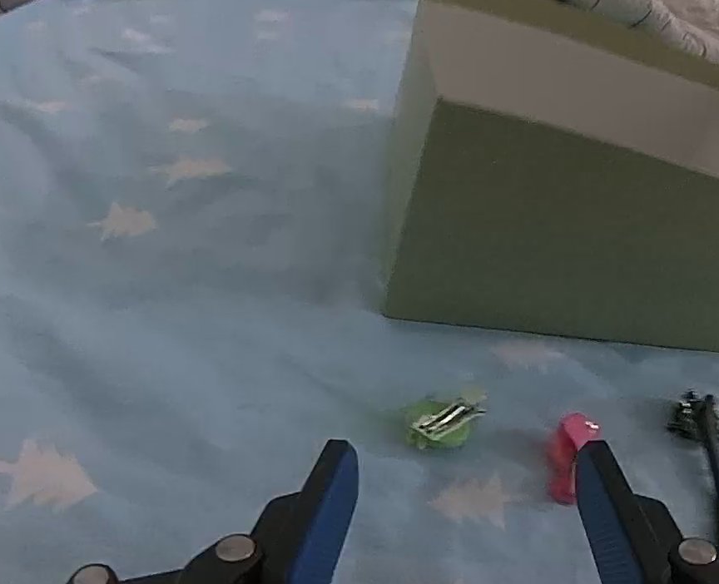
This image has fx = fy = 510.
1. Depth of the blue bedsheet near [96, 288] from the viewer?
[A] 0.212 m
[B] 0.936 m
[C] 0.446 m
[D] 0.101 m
A
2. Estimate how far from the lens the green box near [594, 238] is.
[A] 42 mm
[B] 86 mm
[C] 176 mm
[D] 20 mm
C
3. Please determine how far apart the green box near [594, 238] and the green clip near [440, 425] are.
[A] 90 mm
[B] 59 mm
A
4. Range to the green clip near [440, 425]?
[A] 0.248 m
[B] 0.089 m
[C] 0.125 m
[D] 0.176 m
D
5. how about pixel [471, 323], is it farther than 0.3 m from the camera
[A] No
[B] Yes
A
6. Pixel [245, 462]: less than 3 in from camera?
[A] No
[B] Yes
A
